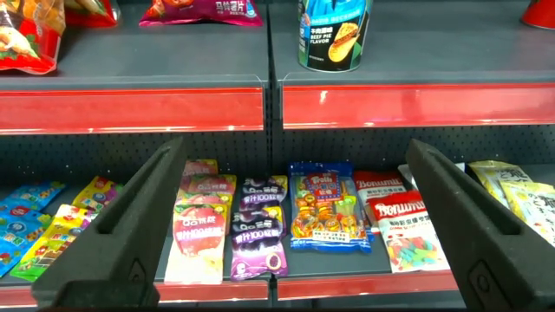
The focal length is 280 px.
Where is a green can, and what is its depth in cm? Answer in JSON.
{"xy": [334, 35], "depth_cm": 25.3}
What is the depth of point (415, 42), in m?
0.33
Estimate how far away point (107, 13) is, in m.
0.39
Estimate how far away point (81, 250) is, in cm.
7.0
